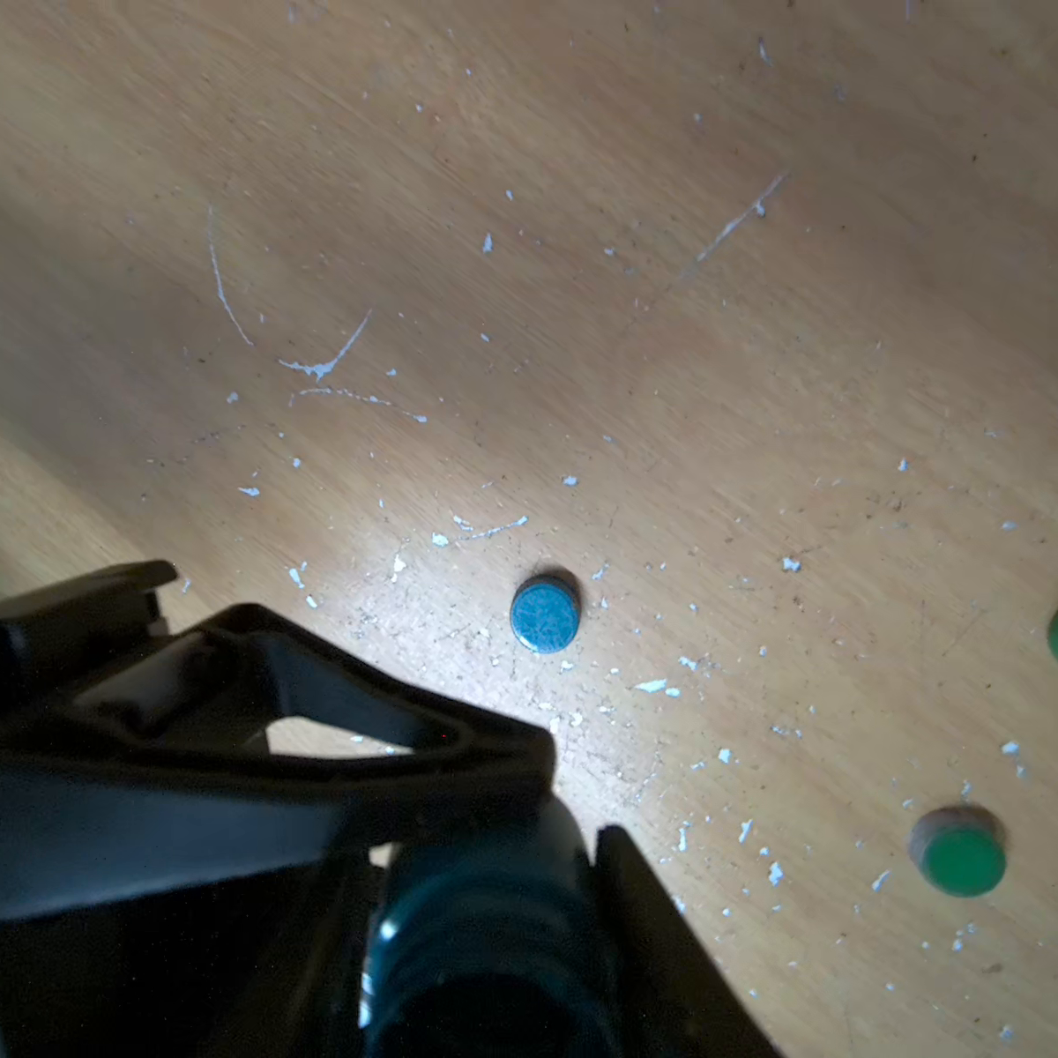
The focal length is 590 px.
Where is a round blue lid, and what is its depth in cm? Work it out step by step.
Pixel: (546, 604)
Endpoints: (539, 576), (549, 652)
Size in pixels = sqrt((549 - 539)**2 + (652 - 576)**2) = 77 px
Real size ~ 3.4 cm
Depth = focal length * real size / size in pixels = 590 * 3.4 / 77 = 26.1 cm
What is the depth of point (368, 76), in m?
0.27
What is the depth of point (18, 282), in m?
0.32
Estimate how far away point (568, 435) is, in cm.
27.4
